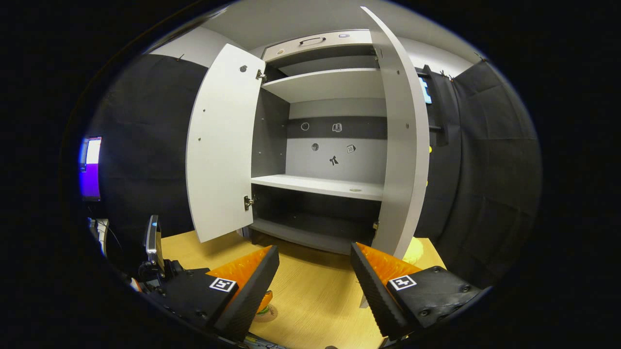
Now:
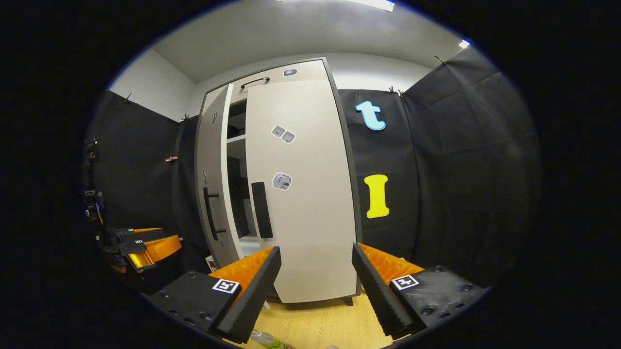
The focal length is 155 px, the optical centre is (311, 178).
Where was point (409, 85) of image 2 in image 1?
[457, 72]
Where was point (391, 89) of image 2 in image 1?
[442, 72]
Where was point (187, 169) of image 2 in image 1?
hidden
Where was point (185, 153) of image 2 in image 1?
hidden
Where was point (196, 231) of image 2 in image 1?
hidden
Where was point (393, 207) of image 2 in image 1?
[433, 183]
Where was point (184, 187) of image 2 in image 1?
hidden
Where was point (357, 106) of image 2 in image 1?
hidden
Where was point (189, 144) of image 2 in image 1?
hidden
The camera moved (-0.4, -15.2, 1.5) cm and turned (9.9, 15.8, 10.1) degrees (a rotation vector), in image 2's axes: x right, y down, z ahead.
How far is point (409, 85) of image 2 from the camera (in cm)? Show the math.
Match in image 1: (457, 72)
Lens distortion: too large to triangulate
Estimated depth ≈ 109.3 cm
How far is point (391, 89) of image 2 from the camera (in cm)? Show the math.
Match in image 1: (442, 72)
Lens distortion: too large to triangulate
Estimated depth ≈ 107.0 cm
